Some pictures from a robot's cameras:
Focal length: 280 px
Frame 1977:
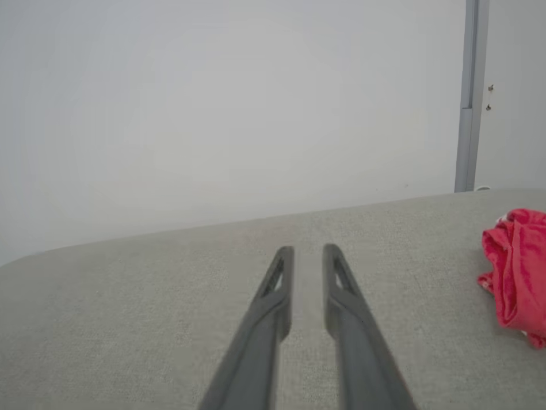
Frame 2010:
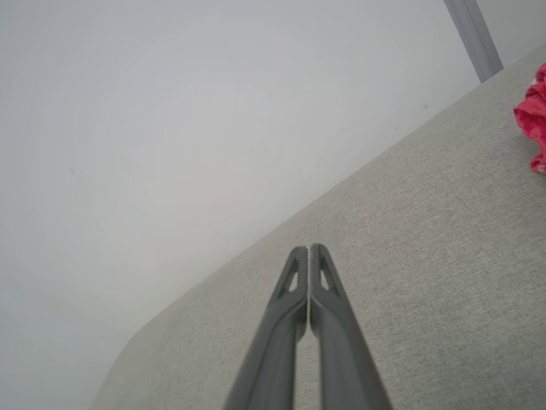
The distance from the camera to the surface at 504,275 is 17 cm.
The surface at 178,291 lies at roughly 66 cm from the camera.
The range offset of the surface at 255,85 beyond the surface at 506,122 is 23 cm.
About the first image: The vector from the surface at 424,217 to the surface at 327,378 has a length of 25 cm.
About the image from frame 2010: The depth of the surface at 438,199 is 25 cm.
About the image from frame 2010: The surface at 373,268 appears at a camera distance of 25 cm.
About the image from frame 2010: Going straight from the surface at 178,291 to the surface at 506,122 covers 65 cm.
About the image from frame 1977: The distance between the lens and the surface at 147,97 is 56 cm.
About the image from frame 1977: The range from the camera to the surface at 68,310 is 38 cm.
